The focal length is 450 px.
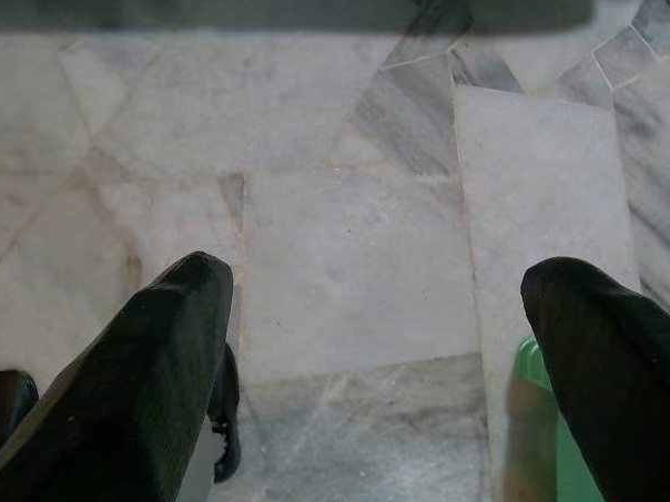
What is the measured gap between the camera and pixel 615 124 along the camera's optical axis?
77.4 cm

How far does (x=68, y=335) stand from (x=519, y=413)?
680mm

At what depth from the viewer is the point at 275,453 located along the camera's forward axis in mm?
652

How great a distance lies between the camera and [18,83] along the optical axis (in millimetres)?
662

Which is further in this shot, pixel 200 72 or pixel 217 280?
pixel 200 72

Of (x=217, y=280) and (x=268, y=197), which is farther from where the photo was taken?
(x=268, y=197)

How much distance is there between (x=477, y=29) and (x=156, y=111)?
54.6cm

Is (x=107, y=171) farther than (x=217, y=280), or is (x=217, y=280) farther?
(x=107, y=171)

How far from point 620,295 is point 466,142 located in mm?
703

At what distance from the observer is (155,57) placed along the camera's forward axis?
688 mm

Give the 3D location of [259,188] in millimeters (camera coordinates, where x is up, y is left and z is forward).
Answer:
(95, 115, 686)

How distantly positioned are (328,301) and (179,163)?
30.7cm

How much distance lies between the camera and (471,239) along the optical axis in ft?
2.357

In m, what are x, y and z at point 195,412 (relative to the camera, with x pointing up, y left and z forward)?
(-0.028, 0.024, 0.080)

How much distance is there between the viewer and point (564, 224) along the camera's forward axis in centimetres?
74.3

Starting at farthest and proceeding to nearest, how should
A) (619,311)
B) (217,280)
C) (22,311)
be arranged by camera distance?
(22,311)
(217,280)
(619,311)

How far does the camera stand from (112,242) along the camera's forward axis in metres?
0.657

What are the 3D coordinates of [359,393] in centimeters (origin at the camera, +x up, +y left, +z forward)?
(-21.4, -3.8, 67.5)

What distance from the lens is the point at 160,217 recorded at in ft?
2.188

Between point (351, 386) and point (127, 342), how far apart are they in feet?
2.103

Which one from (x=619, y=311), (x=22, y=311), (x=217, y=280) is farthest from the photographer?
(x=22, y=311)

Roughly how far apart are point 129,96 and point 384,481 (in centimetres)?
69.0

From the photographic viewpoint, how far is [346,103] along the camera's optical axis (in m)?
0.714
